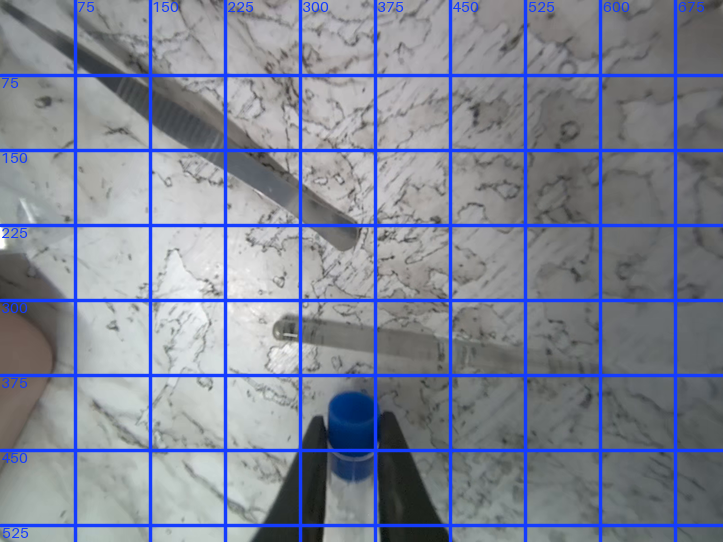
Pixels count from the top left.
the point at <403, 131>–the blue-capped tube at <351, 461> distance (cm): 9.2
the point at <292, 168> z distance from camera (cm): 9.6
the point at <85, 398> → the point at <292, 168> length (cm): 11.2
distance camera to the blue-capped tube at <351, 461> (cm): 8.7
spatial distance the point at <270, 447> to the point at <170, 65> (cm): 12.6
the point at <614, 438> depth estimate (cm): 10.2
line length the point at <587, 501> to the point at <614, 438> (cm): 2.2
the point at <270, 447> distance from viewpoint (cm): 10.8
